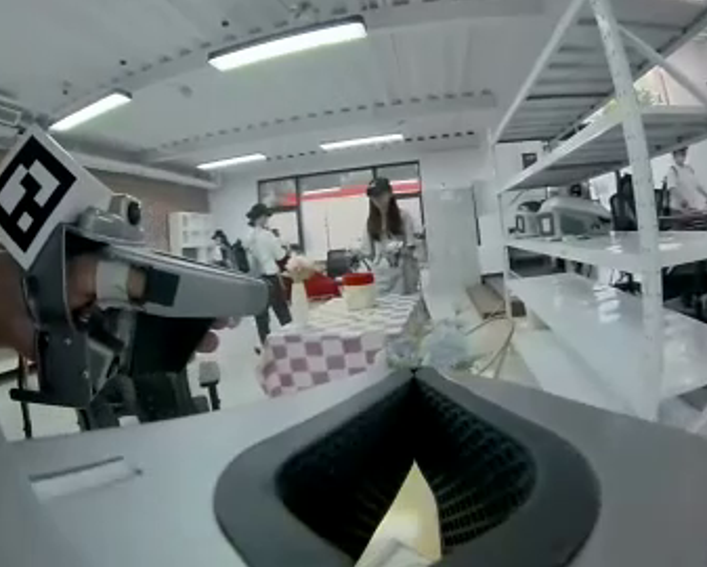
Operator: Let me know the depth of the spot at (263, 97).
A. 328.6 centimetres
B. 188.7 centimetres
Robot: A
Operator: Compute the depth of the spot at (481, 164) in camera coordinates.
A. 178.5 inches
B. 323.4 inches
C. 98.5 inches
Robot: A
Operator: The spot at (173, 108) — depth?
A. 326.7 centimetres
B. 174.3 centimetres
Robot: A
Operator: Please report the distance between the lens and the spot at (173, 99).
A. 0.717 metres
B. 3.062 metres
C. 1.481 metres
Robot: B
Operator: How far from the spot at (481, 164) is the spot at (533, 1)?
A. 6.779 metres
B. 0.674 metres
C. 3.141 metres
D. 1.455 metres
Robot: C
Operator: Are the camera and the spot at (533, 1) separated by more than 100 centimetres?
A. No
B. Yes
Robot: B
